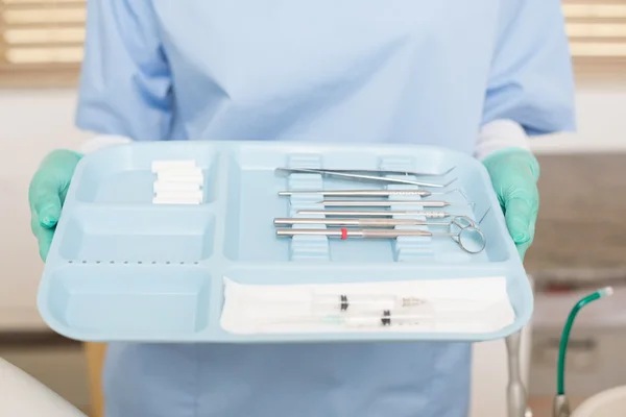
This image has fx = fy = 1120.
Input: How long would the light blue plastic tray at pixel (238,241) be if I held it up to a ruler? Measure in metres.
Output: 0.334
Input: Please determine how far apart the light blue plastic tray at pixel (238,241) and the blue latex glove at pixel (516,192) are. Measure in metres.
Output: 0.222
